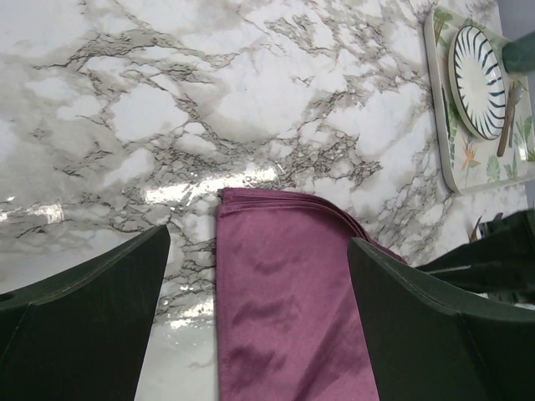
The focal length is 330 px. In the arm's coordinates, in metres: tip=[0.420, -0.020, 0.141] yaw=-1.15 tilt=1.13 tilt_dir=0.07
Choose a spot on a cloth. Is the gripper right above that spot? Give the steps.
Cloth: pixel (292, 342)
Where the gripper would land: (166, 248)
Error right in the picture ~ 0.126 m
Error up in the picture ~ -0.089 m
Picture right, in the arm's axes = (cos(yaw), sin(yaw)) = (cos(-1.15), sin(-1.15)) = (0.408, -0.913)
Picture up, in the arm's axes = (-sin(yaw), cos(yaw)) = (0.913, 0.408)
Move = error right * picture right + error up * picture up = 0.126 * (0.408, -0.913) + (-0.089) * (0.913, 0.408) = (-0.030, -0.151) m
New position = tip + move = (0.420, -0.020) + (-0.030, -0.151) = (0.390, -0.171) m
Distance to move = sqrt((-0.030)**2 + (-0.151)**2) = 0.154 m
Lined up (within 0.02 m)? 0.154 >= 0.02, so no
